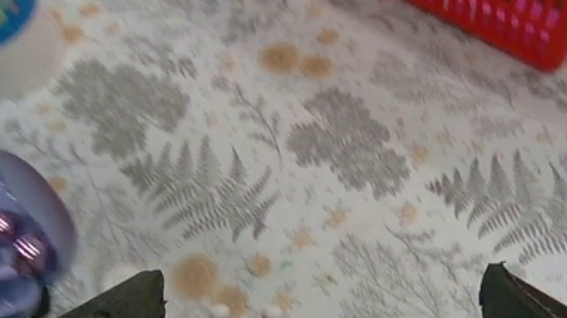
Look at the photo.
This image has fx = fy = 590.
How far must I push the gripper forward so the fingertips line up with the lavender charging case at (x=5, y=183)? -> 6.2 centimetres
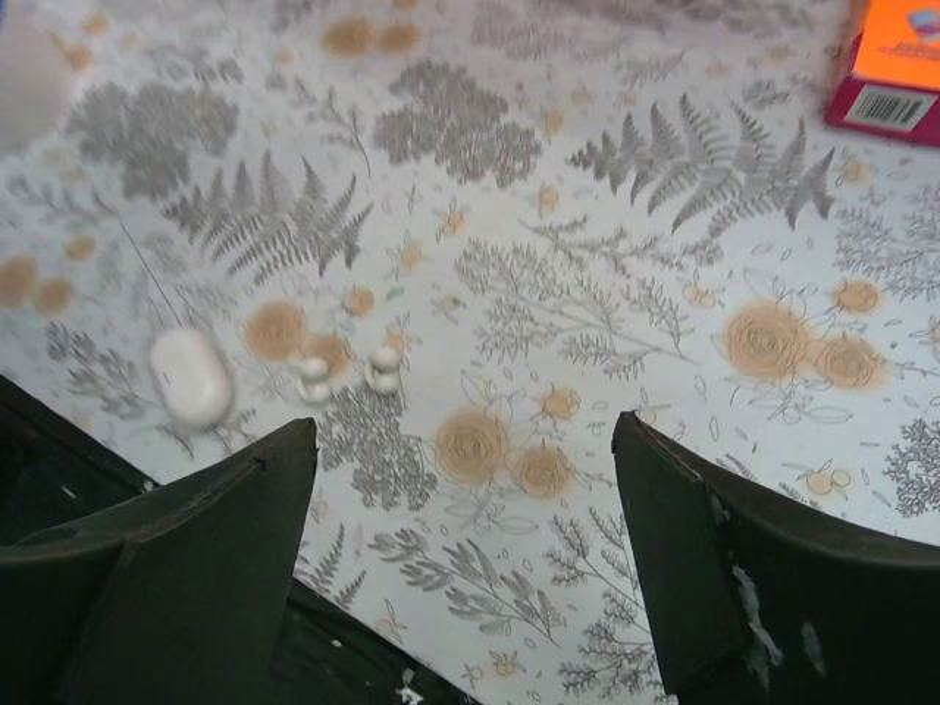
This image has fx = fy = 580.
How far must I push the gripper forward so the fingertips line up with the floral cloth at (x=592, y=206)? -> 22.1 centimetres
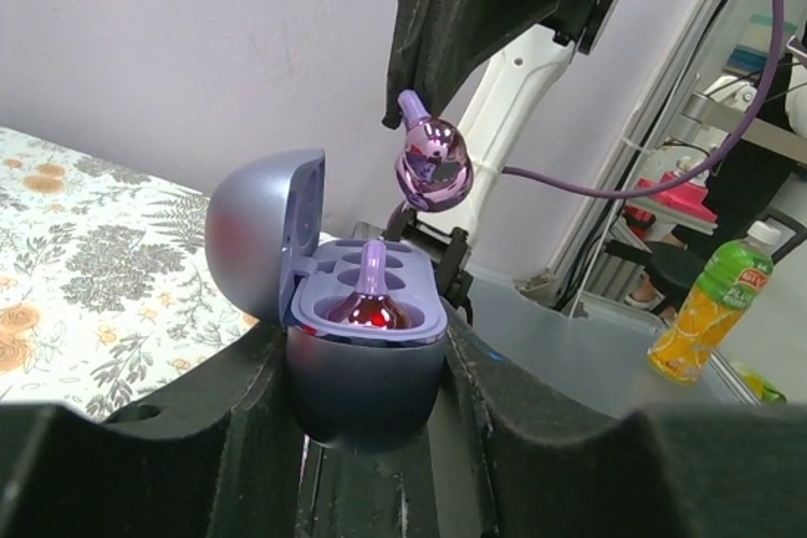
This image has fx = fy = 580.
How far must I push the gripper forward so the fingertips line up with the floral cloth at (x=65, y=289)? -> 19.6 centimetres
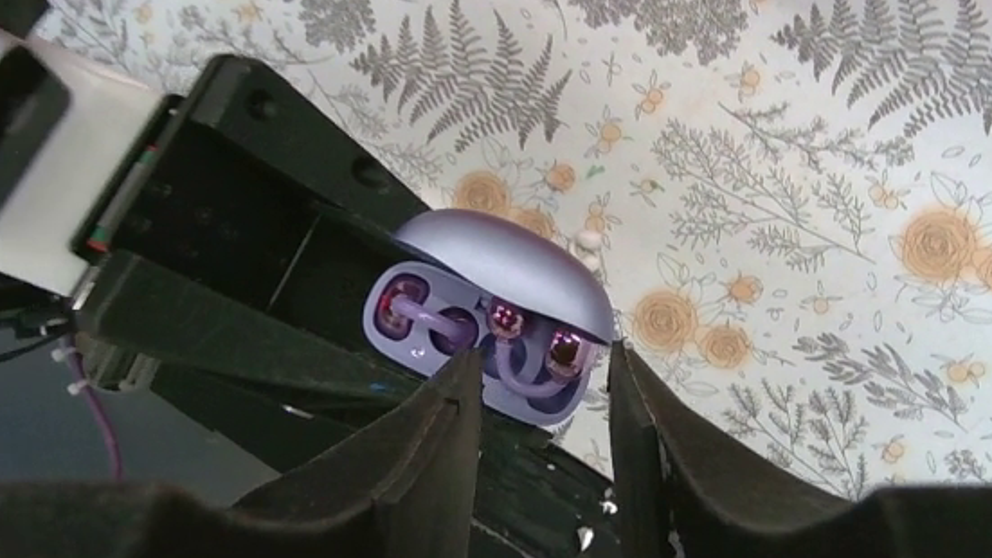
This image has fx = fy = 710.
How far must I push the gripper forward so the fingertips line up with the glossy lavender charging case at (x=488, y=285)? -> 2.6 centimetres
